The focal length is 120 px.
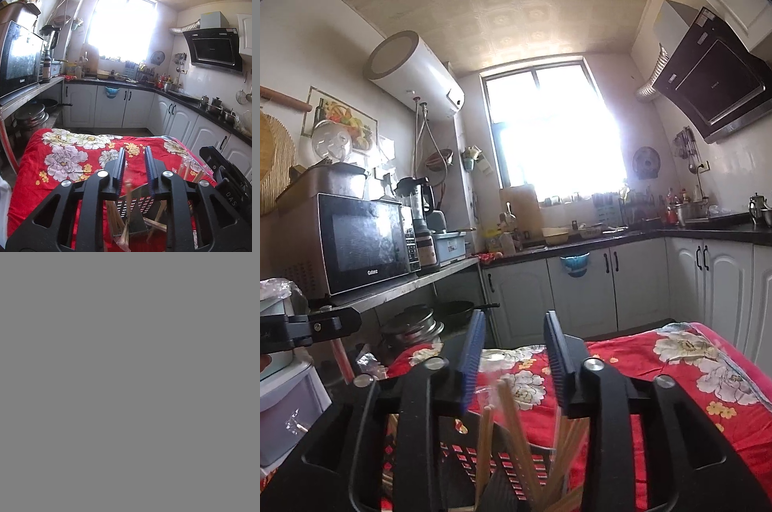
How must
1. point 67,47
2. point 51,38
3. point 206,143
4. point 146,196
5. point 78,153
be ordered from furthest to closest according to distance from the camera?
point 67,47, point 206,143, point 51,38, point 78,153, point 146,196

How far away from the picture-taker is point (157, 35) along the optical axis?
1.715 meters

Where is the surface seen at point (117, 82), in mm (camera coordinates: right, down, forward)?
(-118, -600, 1563)

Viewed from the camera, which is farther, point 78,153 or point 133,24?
point 133,24

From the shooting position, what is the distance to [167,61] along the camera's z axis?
1984mm

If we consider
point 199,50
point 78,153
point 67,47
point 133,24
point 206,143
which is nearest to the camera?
point 78,153

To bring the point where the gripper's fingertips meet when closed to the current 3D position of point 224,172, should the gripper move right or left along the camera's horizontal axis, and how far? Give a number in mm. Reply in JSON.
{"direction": "right", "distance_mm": 114}

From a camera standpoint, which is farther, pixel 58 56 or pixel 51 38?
pixel 58 56

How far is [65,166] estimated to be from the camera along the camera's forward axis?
353 mm

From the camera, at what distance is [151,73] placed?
1.956 meters

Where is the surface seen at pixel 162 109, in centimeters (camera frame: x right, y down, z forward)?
(47.7, -22.2, 150.6)

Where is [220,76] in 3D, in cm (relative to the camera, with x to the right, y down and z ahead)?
(122.6, -65.5, 109.5)

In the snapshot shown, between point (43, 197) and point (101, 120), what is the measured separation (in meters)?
1.390

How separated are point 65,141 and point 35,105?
0.481 metres

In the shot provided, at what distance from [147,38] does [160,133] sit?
172.4 cm

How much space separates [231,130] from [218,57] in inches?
39.69

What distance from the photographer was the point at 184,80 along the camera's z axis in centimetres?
173.8

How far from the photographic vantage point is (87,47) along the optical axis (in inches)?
59.53

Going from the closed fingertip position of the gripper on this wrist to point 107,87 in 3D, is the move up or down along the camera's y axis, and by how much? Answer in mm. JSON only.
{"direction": "up", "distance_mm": 478}

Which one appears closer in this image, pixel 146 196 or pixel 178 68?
pixel 146 196

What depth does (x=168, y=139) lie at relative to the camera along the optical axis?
2.251 feet

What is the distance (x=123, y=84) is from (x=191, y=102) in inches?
34.52

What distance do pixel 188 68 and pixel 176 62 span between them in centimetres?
32.6

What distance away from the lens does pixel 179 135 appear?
122.6 cm

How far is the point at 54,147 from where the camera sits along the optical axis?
1.311 ft

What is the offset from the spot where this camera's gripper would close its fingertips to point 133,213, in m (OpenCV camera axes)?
(0.003, 0.135, 0.053)

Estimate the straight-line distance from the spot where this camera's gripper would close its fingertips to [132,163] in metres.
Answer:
0.322
